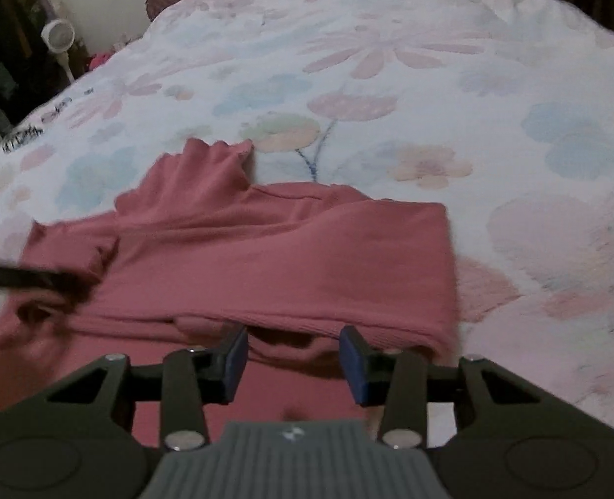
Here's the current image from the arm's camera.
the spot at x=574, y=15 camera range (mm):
584
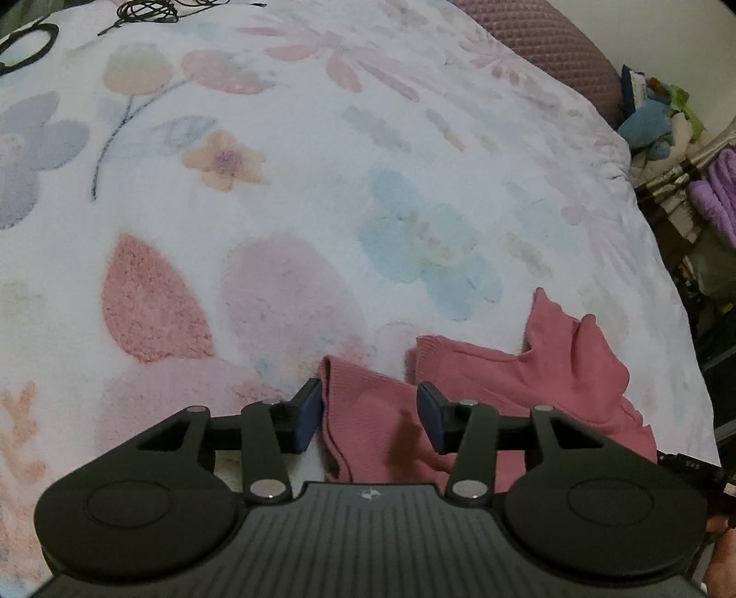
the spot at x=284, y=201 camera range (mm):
237
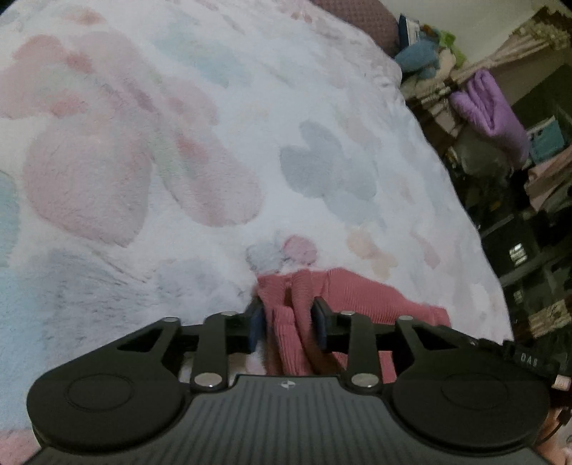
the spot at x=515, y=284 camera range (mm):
2124
